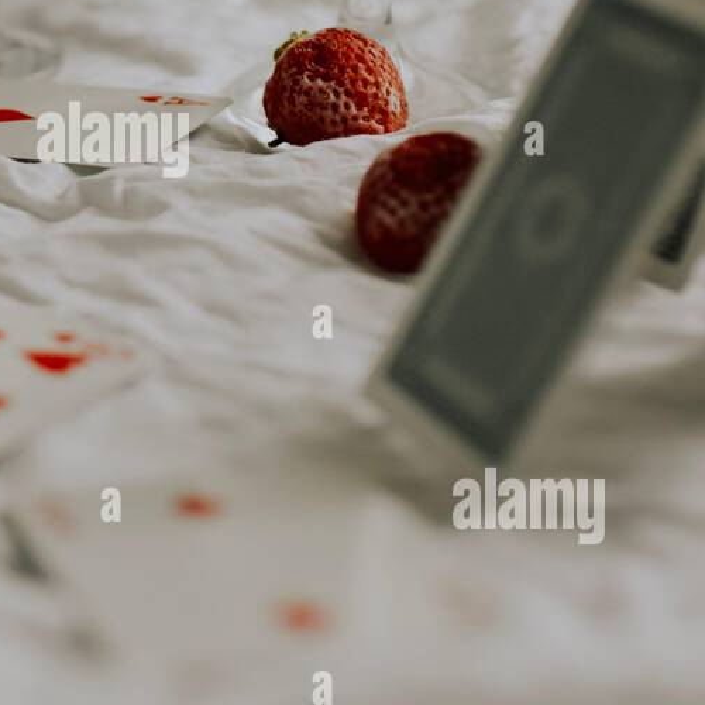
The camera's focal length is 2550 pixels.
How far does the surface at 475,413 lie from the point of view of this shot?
About 14.8 inches.

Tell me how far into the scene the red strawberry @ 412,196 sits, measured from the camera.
About 17.8 inches.

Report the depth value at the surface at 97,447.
About 15.4 inches.

